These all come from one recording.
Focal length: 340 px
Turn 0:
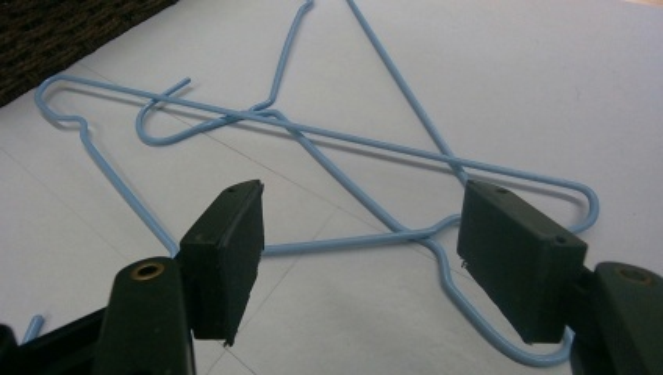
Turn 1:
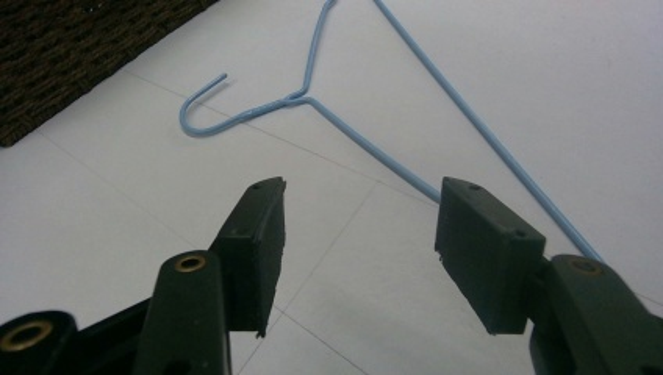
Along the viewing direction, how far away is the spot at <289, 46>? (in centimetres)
The camera is separated from the spot at <289, 46> by 30.7 centimetres.
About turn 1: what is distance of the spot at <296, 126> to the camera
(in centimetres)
The distance between the camera and the spot at <296, 126> comes out to 24.5 centimetres.
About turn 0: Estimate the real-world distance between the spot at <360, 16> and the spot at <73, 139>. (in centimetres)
The distance of the spot at <360, 16> from the spot at <73, 139> is about 25.6 centimetres.
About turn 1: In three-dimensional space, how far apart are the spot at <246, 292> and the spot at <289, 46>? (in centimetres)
The estimated distance from the spot at <289, 46> to the spot at <246, 292> is 27.9 centimetres.
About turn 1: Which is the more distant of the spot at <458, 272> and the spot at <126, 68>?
Of the pair the spot at <458, 272> and the spot at <126, 68>, the one farther out is the spot at <126, 68>.
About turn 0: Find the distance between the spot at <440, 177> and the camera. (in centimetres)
From the lens, the spot at <440, 177> is about 20.3 centimetres away.
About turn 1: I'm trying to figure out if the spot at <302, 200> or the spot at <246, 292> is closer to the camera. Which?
Out of the spot at <302, 200> and the spot at <246, 292>, closest to the camera is the spot at <246, 292>.
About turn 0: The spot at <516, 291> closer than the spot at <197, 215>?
Yes.
